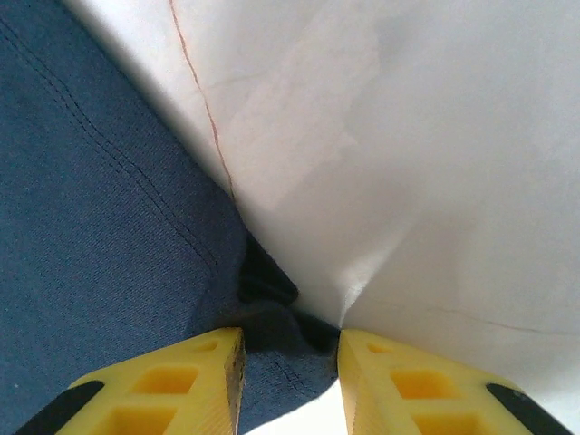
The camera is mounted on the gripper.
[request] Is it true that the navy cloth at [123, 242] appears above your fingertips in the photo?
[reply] yes
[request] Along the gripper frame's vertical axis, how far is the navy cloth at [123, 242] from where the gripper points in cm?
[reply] 1.8 cm up
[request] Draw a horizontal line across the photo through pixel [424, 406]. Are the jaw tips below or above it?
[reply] above
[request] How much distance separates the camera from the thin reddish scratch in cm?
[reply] 8.5 cm
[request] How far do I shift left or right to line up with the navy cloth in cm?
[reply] 5.1 cm left
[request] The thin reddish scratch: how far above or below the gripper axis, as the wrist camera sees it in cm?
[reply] 5.1 cm up
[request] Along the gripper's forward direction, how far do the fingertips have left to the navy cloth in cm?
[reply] 2.3 cm
